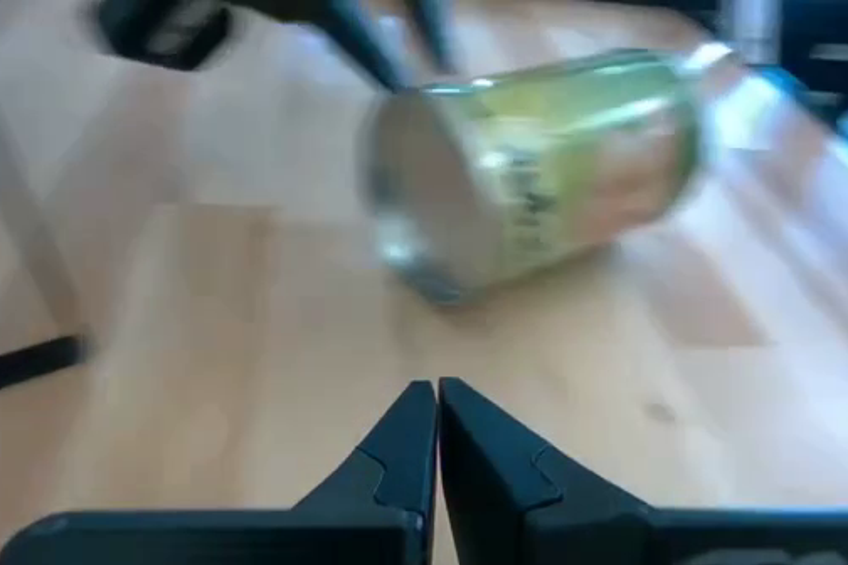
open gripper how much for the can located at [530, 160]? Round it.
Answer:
6cm
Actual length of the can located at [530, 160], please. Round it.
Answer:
11cm
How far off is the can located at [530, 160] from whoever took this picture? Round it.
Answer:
15cm
